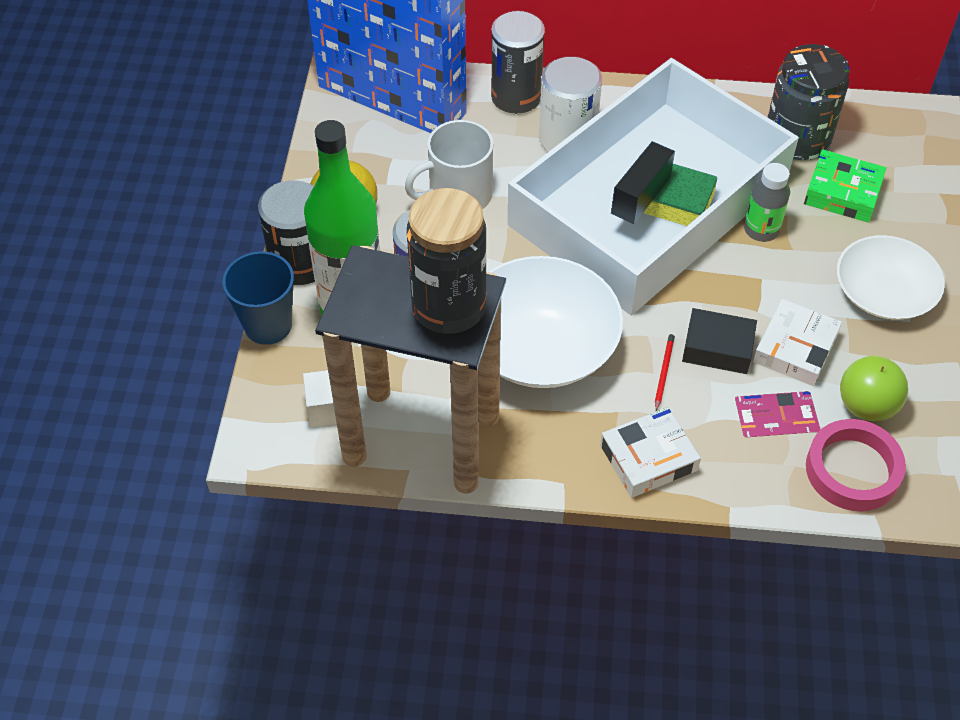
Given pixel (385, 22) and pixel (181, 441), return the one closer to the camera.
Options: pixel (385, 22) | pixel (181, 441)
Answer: pixel (385, 22)
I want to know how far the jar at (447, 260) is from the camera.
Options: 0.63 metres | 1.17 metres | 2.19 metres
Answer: 1.17 metres
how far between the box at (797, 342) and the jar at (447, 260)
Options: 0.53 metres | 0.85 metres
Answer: 0.53 metres
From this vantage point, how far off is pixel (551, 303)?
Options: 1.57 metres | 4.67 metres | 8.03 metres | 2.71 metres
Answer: 1.57 metres
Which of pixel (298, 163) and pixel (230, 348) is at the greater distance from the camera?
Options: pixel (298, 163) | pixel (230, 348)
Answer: pixel (230, 348)
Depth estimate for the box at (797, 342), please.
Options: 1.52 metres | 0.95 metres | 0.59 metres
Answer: 1.52 metres
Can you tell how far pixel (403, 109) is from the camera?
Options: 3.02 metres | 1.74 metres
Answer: 1.74 metres
